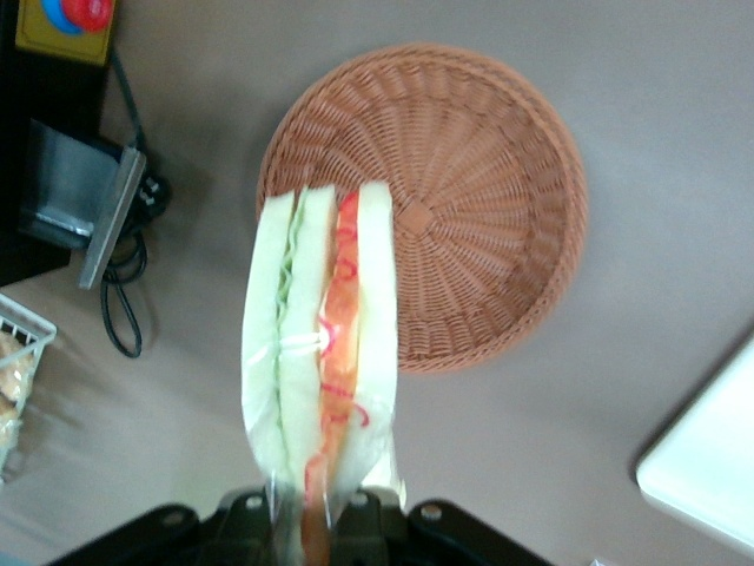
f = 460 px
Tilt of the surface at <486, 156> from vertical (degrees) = 85
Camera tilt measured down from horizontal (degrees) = 70
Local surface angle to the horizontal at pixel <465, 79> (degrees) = 63
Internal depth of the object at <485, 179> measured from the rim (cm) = 4.1
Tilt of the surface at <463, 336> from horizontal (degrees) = 60
